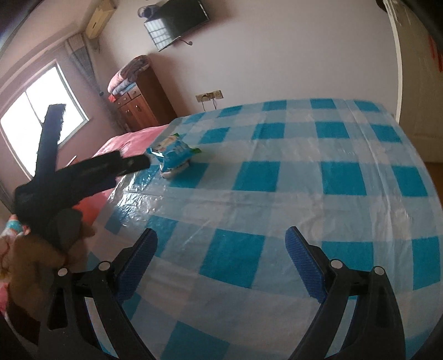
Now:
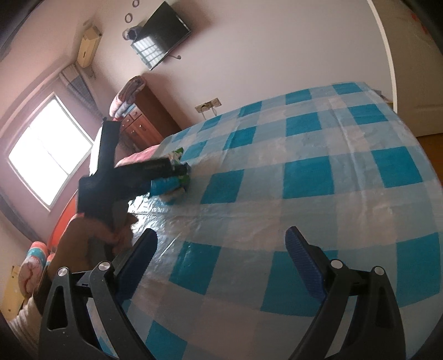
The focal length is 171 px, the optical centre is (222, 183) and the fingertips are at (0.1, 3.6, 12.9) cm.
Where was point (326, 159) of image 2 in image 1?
[356, 165]
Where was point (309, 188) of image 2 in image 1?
[345, 188]
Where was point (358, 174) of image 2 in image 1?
[382, 182]
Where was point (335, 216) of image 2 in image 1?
[367, 213]
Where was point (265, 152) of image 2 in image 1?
[298, 148]
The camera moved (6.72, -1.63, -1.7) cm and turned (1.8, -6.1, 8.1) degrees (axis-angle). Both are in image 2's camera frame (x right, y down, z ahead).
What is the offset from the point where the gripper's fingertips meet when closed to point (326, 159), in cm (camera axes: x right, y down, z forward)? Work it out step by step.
Match in image 1: (356, 165)
Lens distortion: too large to triangulate
Depth by eye ≈ 17.1 cm
Right of the camera ≈ 12.0 cm
Down from the camera ≈ -2.8 cm
Offset = (right, down, depth) - fingertips = (12.0, -2.8, 17.1) - (0.1, 3.6, 12.9) = (11.9, -6.4, 4.2) cm
Between the fingers? no
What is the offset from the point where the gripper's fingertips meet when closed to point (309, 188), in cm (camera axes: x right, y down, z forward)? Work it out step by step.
Match in image 1: (345, 188)
Lens distortion: too large to triangulate
Depth by eye ≈ 16.1 cm
Right of the camera ≈ 9.0 cm
Down from the camera ≈ 0.5 cm
Offset = (right, down, depth) - fingertips = (9.0, 0.5, 16.1) - (0.1, 3.6, 12.9) = (8.9, -3.1, 3.2) cm
Between the fingers? no
